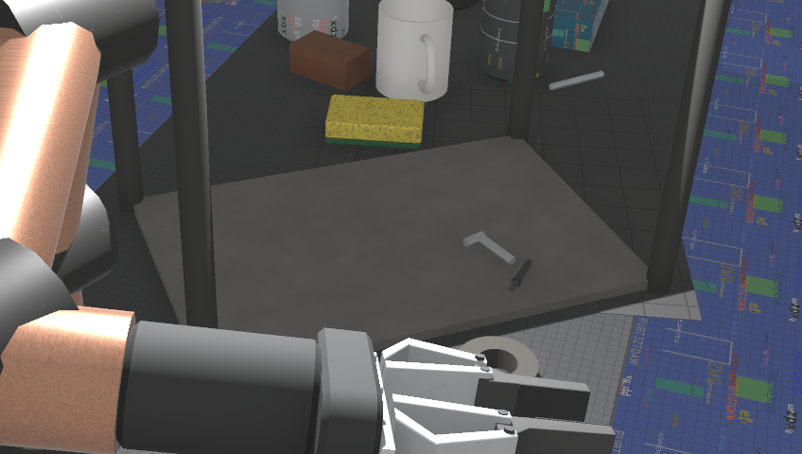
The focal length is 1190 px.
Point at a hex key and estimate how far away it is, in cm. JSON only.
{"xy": [489, 246], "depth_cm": 104.3}
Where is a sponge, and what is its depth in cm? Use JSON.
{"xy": [374, 122], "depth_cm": 119.9}
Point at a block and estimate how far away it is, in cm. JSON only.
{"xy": [329, 60], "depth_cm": 130.0}
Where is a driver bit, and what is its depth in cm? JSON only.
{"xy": [576, 80], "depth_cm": 134.5}
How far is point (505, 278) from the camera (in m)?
1.012
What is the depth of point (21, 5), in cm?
58.8
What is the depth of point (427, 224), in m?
1.076
